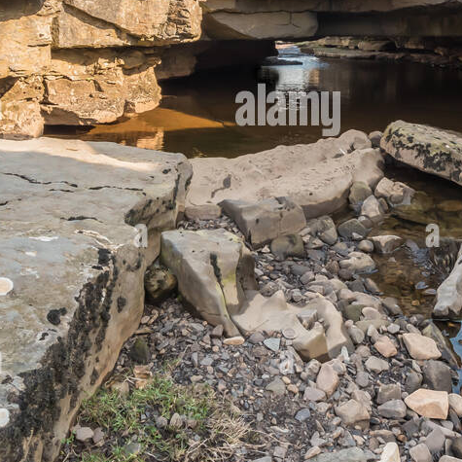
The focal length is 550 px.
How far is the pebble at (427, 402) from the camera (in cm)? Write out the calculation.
Edge pixels: (404, 400), (449, 407)
Physical size ≈ 28.9 cm
Size in the image = √((449 - 404)² + (407 - 400)²) = 46 px
Distance = focal length · physical size / size in the image = 550 · 28.9 / 46 = 345.5 cm
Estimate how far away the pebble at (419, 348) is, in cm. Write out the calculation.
Edge pixels: (401, 335), (441, 357)
Physical size ≈ 34.2 cm
Size in the image = √((441 - 401)² + (357 - 335)²) = 46 px
Distance = focal length · physical size / size in the image = 550 · 34.2 / 46 = 408.9 cm
